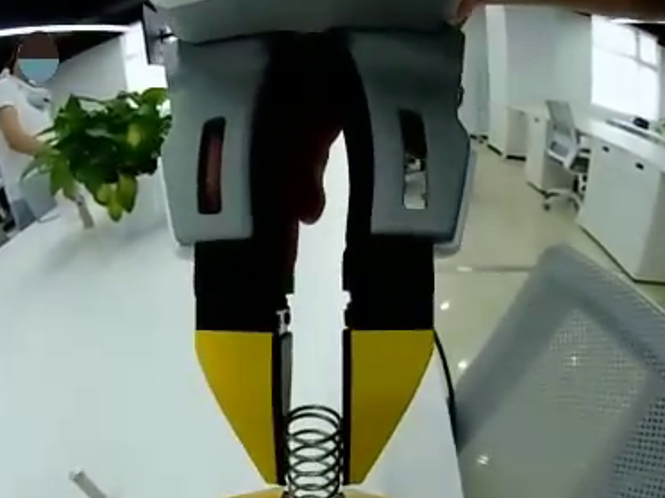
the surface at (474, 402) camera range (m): 0.28
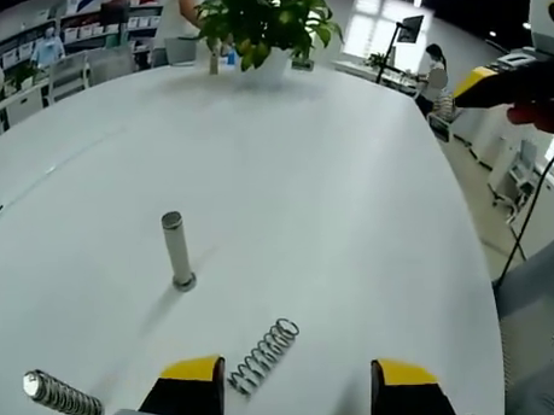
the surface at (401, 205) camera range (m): 0.28
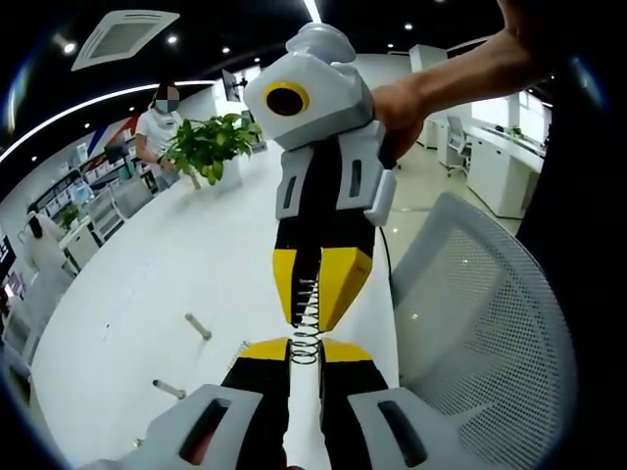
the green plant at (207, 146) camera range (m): 0.59
